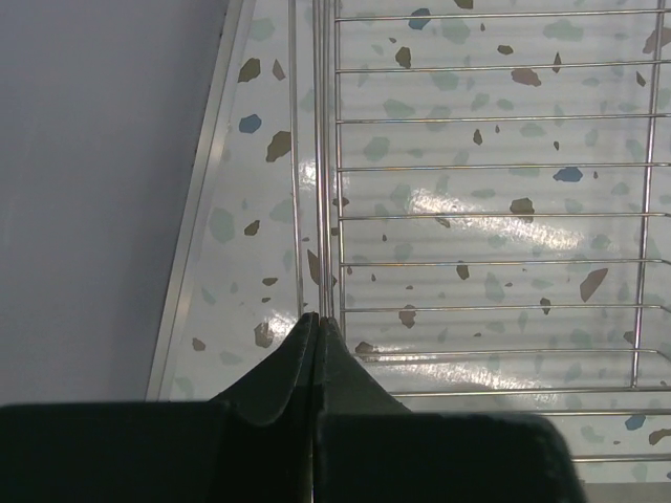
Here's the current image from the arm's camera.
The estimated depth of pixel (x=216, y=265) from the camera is 11.4 inches.
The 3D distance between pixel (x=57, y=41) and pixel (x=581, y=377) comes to 14.4 inches.
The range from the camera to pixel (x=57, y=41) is 6.5 inches.
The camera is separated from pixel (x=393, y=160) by 11.0 inches.
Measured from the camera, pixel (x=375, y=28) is 10.6 inches away.
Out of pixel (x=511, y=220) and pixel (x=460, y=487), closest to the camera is pixel (x=460, y=487).
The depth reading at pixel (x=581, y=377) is 11.7 inches.
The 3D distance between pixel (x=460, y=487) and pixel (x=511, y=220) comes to 11.0 inches.
